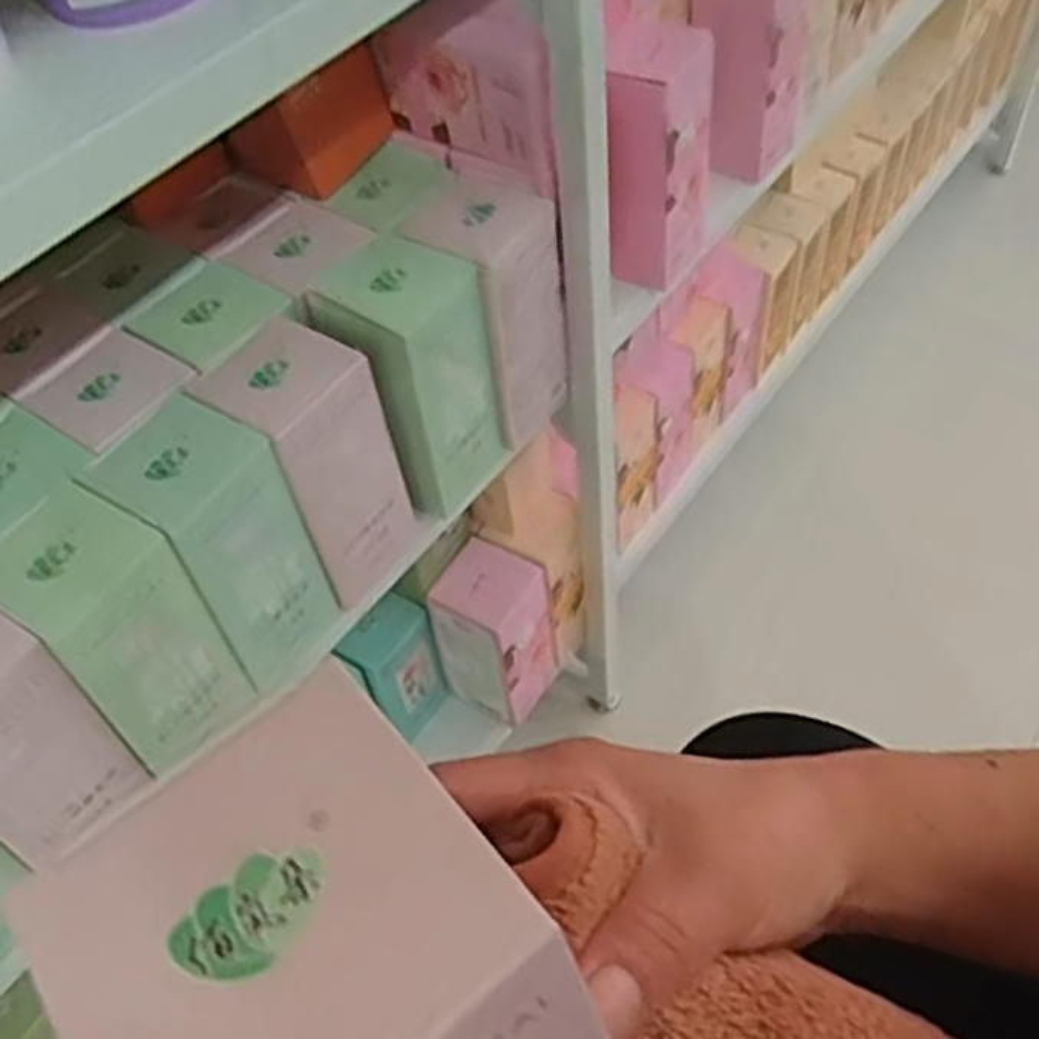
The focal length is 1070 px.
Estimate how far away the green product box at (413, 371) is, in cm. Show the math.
Endpoints: (363, 245), (494, 475)
Physical span ~ 14.5 cm
Apparent span = sqrt((494 - 363)**2 + (475 - 245)**2) = 265 px
Distance from the camera = focal length * physical span / apparent span = 1070 * 14.5 / 265 = 58.5 cm
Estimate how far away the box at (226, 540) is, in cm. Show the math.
Endpoints: (142, 423), (323, 635)
Physical span ~ 13.7 cm
Apparent span = sqrt((323 - 142)**2 + (635 - 423)**2) = 279 px
Distance from the camera = focal length * physical span / apparent span = 1070 * 13.7 / 279 = 52.5 cm
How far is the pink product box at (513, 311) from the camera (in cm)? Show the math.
Endpoints: (454, 174), (564, 395)
Physical span ~ 14.3 cm
Apparent span = sqrt((564 - 454)**2 + (395 - 174)**2) = 247 px
Distance from the camera = focal length * physical span / apparent span = 1070 * 14.3 / 247 = 61.9 cm
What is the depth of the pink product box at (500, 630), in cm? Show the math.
Endpoints: (492, 543), (492, 713)
Physical span ~ 13.1 cm
Apparent span = 713 - 543 = 170 px
Distance from the camera = focal length * physical span / apparent span = 1070 * 13.1 / 170 = 82.5 cm
